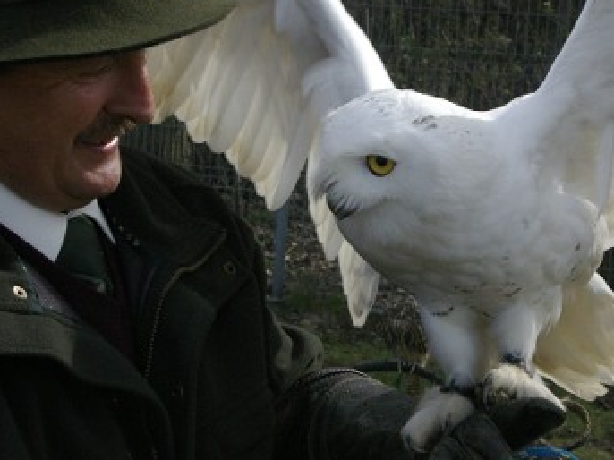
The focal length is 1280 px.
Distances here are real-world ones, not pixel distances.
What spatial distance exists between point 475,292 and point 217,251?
2.57 feet

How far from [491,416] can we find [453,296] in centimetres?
45

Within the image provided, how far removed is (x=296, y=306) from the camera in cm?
668

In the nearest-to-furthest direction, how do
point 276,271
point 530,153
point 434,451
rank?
point 434,451 < point 530,153 < point 276,271

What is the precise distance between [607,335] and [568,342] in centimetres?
10

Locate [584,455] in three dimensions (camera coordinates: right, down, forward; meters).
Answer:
(1.09, 0.89, 5.08)

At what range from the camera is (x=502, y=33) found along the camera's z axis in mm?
6043

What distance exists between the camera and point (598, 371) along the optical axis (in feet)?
10.9

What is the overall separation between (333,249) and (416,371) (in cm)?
104

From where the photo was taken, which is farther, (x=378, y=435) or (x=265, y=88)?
(x=265, y=88)

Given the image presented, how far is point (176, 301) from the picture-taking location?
1.99 meters

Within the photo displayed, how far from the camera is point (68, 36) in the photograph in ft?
5.84

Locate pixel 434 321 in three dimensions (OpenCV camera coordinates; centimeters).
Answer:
(28, 20, 285)

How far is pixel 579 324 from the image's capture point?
3.23m

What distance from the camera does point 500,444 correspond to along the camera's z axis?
225 cm

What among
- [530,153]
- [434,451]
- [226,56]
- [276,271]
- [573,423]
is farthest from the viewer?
[276,271]

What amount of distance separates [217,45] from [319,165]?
1.02m

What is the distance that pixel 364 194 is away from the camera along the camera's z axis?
2.61 m

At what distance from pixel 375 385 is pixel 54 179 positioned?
85 cm

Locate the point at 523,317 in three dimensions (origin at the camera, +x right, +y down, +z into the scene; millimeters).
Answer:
(470, 190, 2794)

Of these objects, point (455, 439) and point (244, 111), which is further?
point (244, 111)

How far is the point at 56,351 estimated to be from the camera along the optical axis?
1.73 m

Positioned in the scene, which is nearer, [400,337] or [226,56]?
[226,56]
